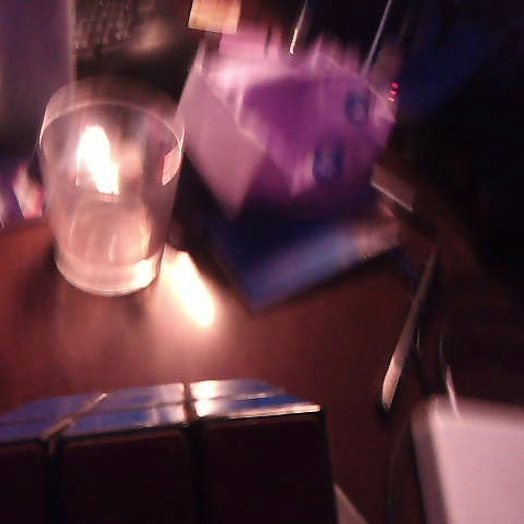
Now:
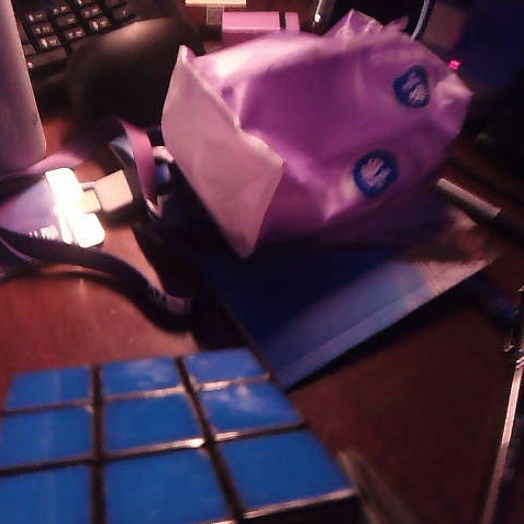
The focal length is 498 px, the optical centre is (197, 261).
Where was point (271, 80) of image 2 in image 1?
[261, 94]
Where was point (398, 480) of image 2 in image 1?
[327, 373]
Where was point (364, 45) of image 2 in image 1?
[325, 78]
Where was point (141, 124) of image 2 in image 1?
hidden
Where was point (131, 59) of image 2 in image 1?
[149, 68]
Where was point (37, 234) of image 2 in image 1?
hidden
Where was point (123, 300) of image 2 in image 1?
hidden
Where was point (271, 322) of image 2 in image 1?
[247, 268]
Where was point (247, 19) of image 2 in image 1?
[241, 47]
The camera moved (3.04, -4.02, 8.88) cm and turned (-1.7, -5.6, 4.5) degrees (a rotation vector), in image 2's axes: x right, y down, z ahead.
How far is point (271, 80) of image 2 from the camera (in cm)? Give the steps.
In image 1: (261, 94)
Lens distortion: small
With the camera's turn undone = (261, 94) rotated by (1.7, 5.6, -4.5) degrees = (298, 68)
Disparity in x = 298 - 271 = 27 px
Pixels from centre = 298 - 197 = 101 px
Depth = (focal length * move right - pixels from centre * move ahead) / disparity = (498 * 3.04 - 101 * 8.88) / 27 = (1513.92 - 896.88) / 27 = 617.04 / 27 = 22.9 cm
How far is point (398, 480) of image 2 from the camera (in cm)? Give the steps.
In image 1: (327, 373)
Lens distortion: small
With the camera's turn undone = (327, 373) rotated by (1.7, 5.6, -4.5) degrees = (388, 348)
Disparity in y = 348 - 480 = -132 px
Pixels from centre = 348 - 261 = 87 px
Depth = (focal length * move down - pixels from centre * move ahead) / disparity = (498 * (-4.02) - 87 * 8.88) / (-132) = (-2001.96 - 772.56) / (-132) = -2774.52 / (-132) = 21.0 cm
